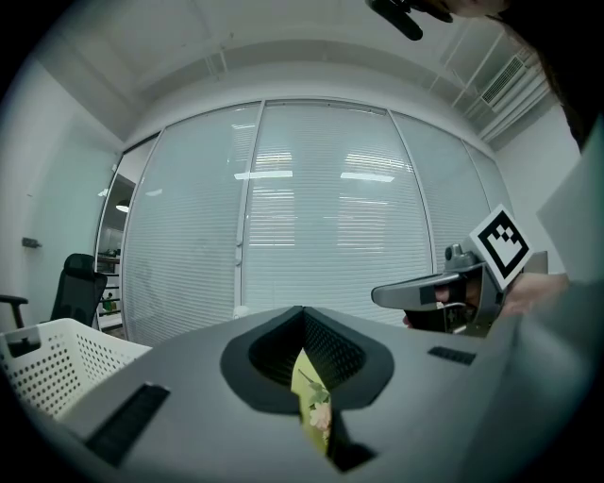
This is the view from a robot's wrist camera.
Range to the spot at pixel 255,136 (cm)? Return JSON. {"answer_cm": 81.0}
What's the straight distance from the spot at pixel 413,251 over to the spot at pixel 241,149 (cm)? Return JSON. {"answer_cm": 122.3}
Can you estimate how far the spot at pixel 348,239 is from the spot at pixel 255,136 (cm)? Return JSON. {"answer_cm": 89.2}
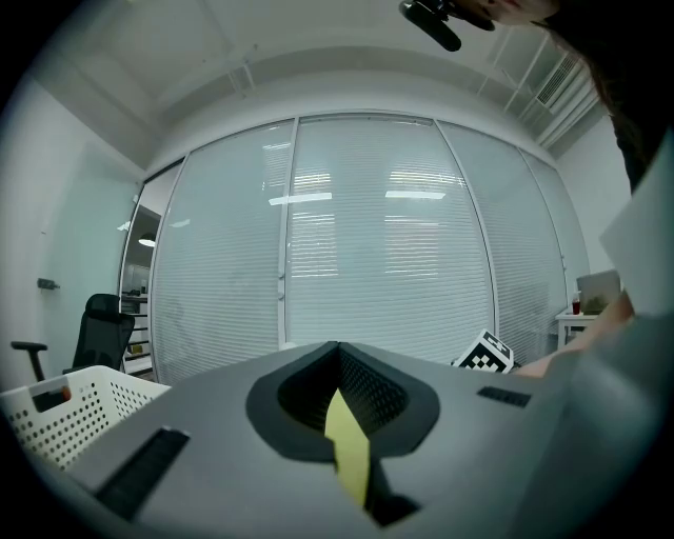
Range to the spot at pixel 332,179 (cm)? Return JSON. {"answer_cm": 81.1}
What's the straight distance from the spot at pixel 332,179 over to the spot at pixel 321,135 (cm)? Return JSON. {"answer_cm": 42.5}
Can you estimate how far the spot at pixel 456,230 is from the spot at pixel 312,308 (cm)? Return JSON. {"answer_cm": 84.6}
